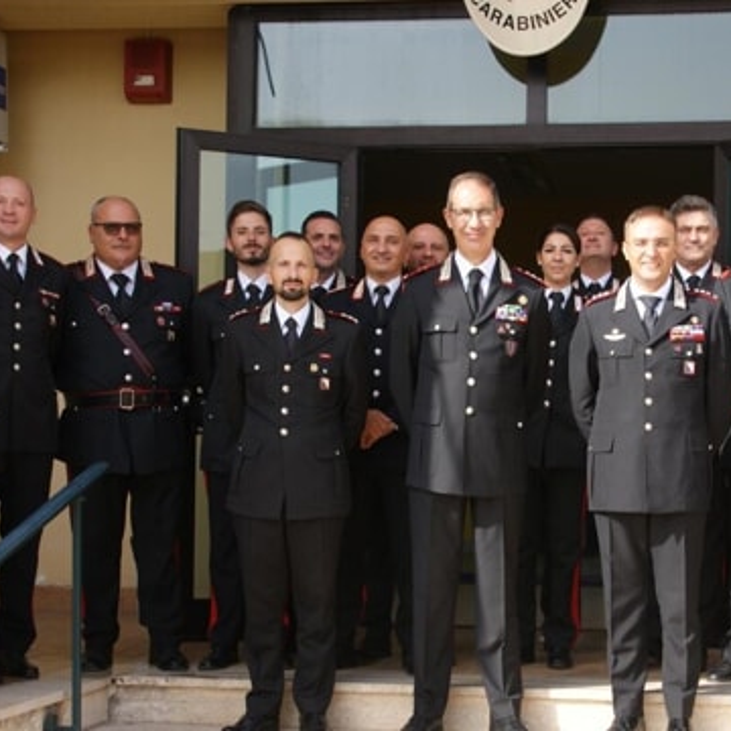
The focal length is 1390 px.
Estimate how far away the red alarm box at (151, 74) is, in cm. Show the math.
Endpoints: (148, 36), (148, 104)
Real size ≈ 33.8 cm
Size in pixels = 104 − 36 = 68 px
Distance from the camera = focal length × real size / size in pixels = 1390 × 33.8 / 68 = 690.9 cm
